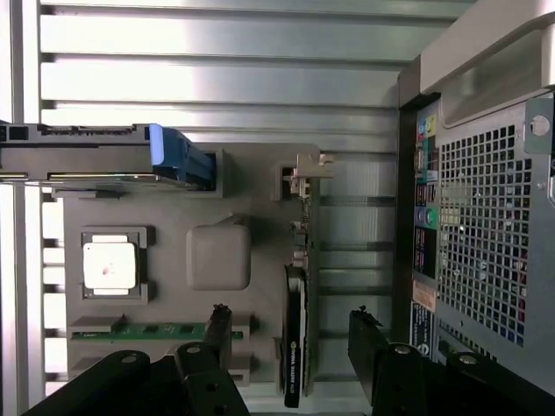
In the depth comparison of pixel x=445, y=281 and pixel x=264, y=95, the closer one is pixel x=445, y=281.
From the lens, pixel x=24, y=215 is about 295 millimeters away.
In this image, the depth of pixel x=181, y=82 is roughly 298 millimeters.
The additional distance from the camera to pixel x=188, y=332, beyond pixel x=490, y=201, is 89 millimeters.
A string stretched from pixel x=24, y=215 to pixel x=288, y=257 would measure 233 millimeters.
